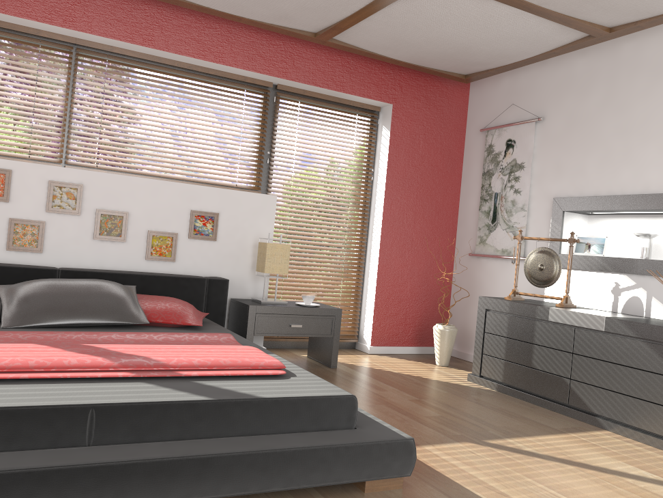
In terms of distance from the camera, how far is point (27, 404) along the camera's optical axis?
5.81 ft

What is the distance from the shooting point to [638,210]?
12.6 ft

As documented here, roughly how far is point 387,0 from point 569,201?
6.31 feet

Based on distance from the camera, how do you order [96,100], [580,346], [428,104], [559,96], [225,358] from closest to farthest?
[225,358], [580,346], [96,100], [559,96], [428,104]

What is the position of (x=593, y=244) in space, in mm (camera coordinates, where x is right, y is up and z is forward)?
(1858, 34, 4278)

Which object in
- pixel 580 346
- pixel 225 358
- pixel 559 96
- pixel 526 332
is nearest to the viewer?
pixel 225 358

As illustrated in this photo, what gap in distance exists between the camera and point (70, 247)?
3.89 metres

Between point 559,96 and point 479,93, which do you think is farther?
point 479,93

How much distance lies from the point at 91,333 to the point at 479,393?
95.0 inches

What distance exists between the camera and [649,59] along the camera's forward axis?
3.87 m

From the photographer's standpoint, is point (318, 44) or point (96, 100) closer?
point (96, 100)

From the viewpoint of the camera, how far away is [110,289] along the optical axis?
3.35 m

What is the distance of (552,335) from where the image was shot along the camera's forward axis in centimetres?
368

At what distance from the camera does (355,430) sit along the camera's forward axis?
222 centimetres

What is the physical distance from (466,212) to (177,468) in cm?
404

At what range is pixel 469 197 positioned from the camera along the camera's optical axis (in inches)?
210

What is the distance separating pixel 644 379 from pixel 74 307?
2.98 m

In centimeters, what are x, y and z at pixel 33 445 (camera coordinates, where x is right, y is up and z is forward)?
(-86, -57, 175)

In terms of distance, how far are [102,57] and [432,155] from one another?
2.75 m

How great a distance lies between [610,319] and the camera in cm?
333

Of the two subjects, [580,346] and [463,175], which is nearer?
[580,346]

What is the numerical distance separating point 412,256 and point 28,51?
3.27 meters

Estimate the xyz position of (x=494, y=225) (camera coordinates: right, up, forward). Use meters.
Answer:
(1.35, 0.19, 5.00)
